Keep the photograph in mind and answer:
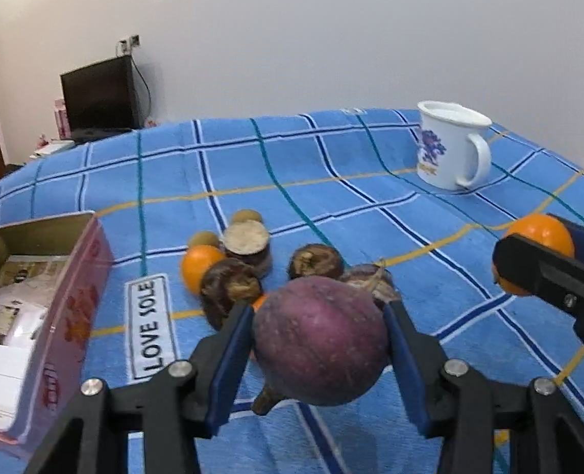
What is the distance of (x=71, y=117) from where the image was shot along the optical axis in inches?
65.24

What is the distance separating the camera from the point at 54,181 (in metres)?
0.306

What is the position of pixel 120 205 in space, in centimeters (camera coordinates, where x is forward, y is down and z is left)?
(30.0, -3.2, 18.6)

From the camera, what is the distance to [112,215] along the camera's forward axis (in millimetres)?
292

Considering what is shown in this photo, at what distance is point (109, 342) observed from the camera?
178mm

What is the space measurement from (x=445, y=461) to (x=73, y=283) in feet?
0.724

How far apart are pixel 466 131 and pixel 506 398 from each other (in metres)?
0.325

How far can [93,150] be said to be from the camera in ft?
1.121

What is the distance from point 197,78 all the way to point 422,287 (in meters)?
1.570

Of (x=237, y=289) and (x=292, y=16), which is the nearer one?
(x=237, y=289)

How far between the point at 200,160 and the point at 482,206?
344 mm

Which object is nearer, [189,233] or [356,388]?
[356,388]

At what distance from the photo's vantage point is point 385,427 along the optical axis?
0.132 metres

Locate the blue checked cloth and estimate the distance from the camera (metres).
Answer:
(379, 197), 0.328 metres

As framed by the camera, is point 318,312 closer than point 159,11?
Yes

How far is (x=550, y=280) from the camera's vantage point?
7.6cm

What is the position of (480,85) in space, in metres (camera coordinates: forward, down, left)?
(0.991, -0.622, -0.758)

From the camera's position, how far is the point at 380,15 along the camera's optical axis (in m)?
0.987
